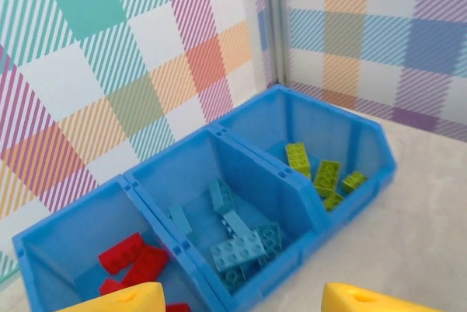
Prompt: From the camera's viewpoint, should the blue brick at 237,251 be moved left or right to close the sideways gap to the lime green brick at 328,170?
Response: Right.

Prompt: If a vertical crop line were drawn between the blue brick at 237,251 and the lime green brick at 328,170, which side, right or left, should you keep to retain the lime green brick at 328,170?
Response: Right.

Prompt: To drag a selection box from the center of the blue brick at 237,251 to the center of the lime green brick at 328,170 in top-origin pixel coordinates, would the y displacement be negative or positive?
Response: Negative.

Prompt: A scanner reads this picture one horizontal line at a time, beginning with the top line. Which of the blue brick at 237,251 or the lime green brick at 328,170 does it reach first?
Response: The lime green brick.

